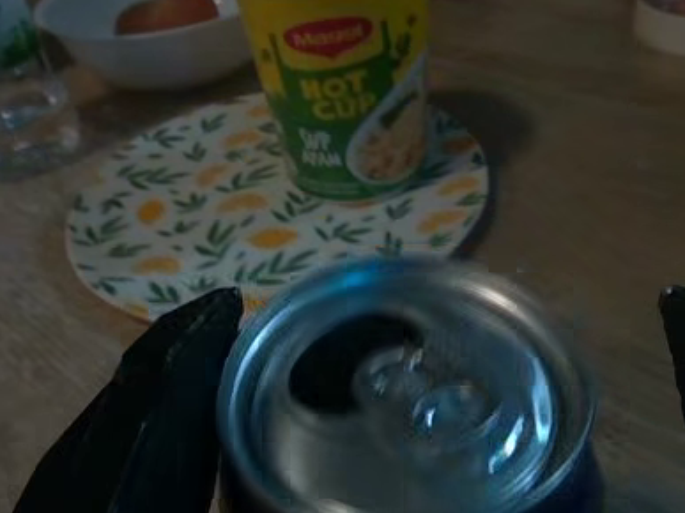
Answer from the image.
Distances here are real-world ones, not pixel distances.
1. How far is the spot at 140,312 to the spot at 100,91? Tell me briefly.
Roughly 21.6 cm.
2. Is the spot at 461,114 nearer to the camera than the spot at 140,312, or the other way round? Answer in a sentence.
The spot at 140,312 is closest.
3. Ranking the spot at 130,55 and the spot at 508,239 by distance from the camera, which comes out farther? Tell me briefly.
Looks like the spot at 130,55.
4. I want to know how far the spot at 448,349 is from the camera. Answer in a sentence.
It's roughly 9.3 cm from the lens.
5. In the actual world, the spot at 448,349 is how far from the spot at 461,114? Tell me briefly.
28.1 cm or so.
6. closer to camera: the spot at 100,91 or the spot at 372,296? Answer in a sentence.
The spot at 372,296 is closer to the camera.
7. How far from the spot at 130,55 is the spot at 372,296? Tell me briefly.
~31.1 cm
